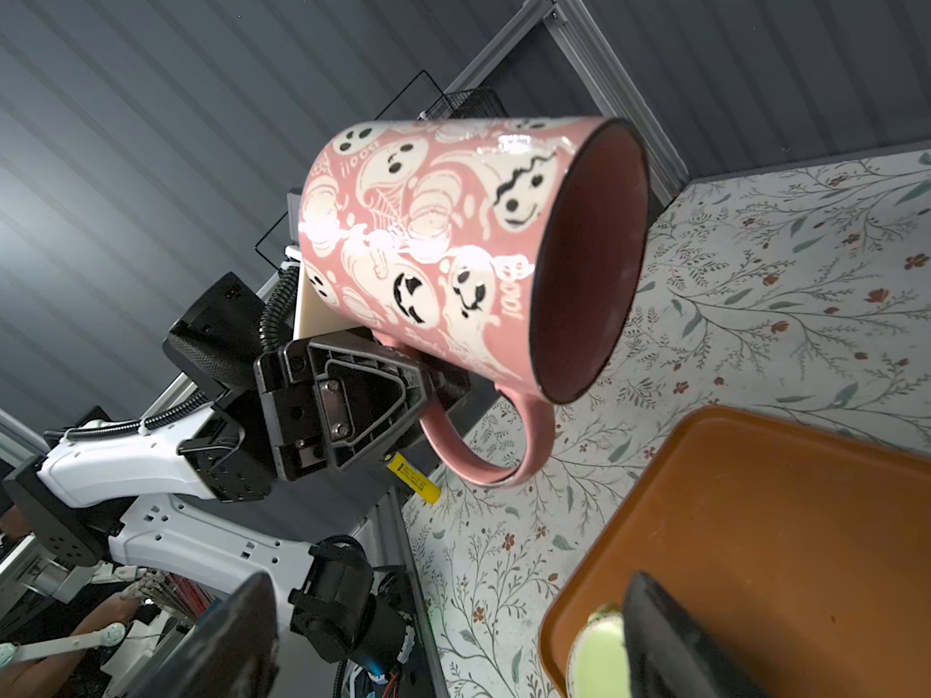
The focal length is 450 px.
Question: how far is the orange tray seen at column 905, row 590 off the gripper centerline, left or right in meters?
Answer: Right 0.26 meters.

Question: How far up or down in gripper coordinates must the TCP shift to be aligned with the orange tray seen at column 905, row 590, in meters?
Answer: Down 0.15 meters.

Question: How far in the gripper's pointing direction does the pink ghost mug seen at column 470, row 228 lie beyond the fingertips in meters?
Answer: 0.06 meters.

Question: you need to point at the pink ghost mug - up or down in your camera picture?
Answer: Up.

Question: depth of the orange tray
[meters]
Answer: 0.26 meters.

